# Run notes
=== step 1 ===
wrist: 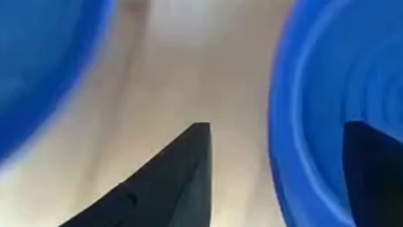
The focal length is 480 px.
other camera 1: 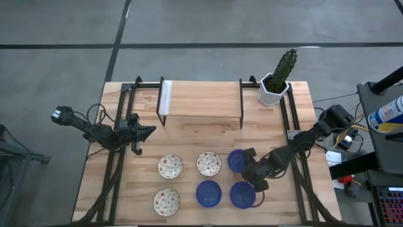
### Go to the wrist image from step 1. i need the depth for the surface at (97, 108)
145 millimeters

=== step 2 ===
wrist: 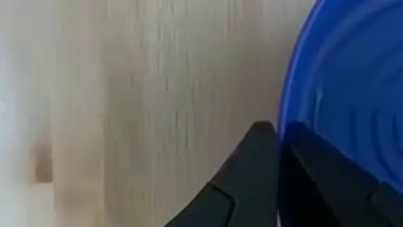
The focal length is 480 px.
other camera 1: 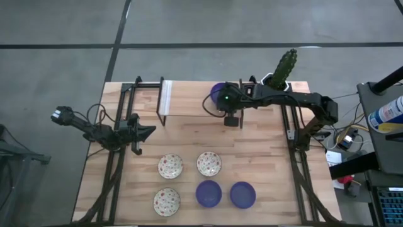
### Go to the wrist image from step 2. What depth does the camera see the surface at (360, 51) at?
135 millimeters

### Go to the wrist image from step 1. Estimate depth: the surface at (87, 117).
146 millimeters

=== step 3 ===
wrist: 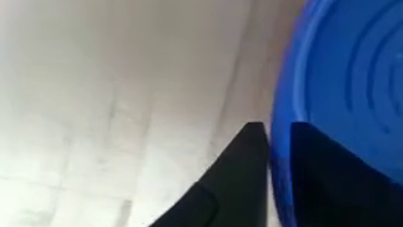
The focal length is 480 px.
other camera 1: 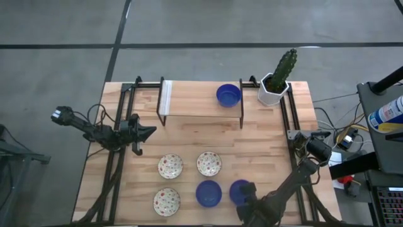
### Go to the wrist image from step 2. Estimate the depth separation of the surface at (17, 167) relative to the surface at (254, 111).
122 millimeters

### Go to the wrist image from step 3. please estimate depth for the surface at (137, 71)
134 millimeters

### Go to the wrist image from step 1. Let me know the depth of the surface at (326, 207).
141 millimeters

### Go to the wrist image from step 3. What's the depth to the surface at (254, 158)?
86 millimeters

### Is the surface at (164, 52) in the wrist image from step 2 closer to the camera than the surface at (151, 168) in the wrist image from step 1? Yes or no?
no

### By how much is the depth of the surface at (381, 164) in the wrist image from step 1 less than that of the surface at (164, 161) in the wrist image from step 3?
60 millimeters

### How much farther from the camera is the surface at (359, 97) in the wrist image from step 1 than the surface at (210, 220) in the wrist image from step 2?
78 millimeters

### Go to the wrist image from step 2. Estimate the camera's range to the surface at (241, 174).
79 millimeters

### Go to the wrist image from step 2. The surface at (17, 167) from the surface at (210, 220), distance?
222 millimeters

